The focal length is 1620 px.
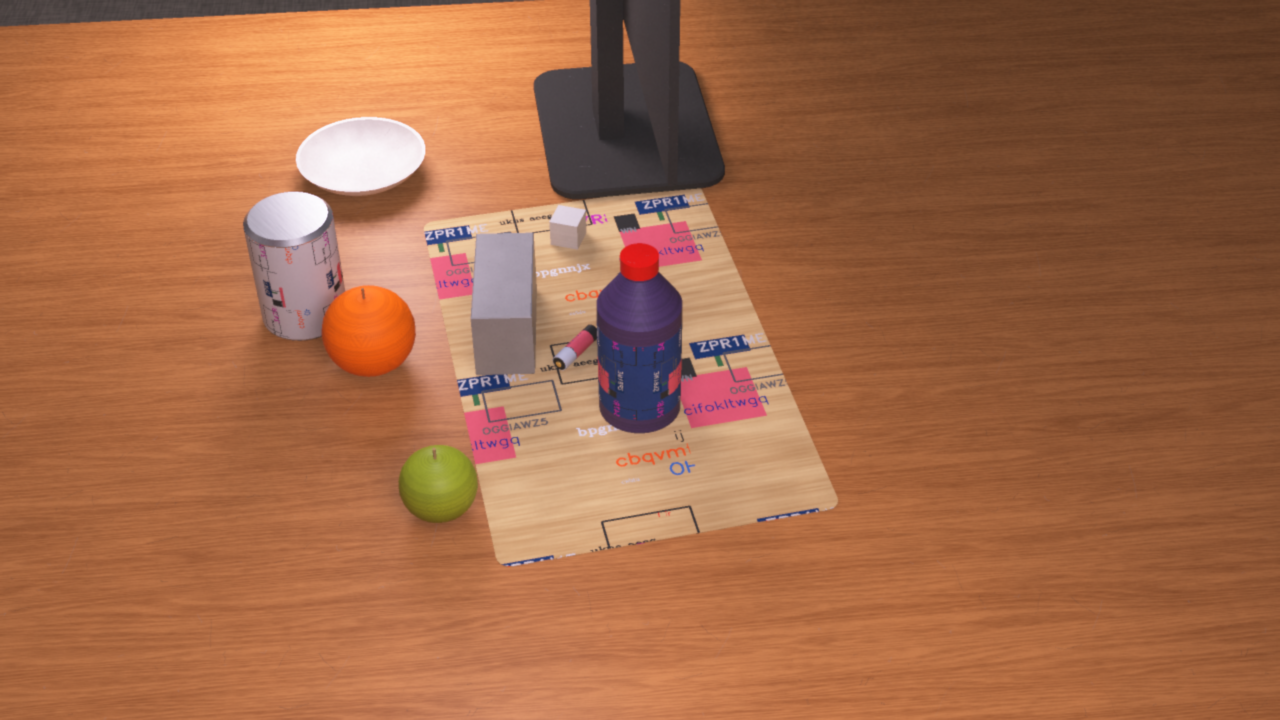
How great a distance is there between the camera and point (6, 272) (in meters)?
1.466

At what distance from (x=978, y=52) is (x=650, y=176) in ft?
1.400

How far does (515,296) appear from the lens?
133.9 cm

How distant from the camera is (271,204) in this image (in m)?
1.358

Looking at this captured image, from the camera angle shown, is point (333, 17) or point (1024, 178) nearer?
point (1024, 178)

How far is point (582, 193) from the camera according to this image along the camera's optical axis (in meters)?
1.539

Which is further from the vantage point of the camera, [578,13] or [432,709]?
[578,13]

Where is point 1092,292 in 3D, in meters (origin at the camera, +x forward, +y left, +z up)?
(1.442, -0.403, 0.060)

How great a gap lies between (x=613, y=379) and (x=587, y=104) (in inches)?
18.15

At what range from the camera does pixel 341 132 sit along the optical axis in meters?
1.600

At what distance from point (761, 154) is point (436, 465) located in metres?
0.553

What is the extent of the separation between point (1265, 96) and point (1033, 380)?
53.4 centimetres

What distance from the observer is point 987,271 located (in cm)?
146.4

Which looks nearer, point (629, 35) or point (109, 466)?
point (109, 466)

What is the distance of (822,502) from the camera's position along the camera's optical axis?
49.38 inches

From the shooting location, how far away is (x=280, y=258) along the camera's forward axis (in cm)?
133.0

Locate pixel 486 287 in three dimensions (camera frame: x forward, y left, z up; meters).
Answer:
(1.347, 0.128, 0.060)

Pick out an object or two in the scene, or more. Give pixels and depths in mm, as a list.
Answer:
- block (504,304): 1331 mm
- monitor (617,131): 1597 mm
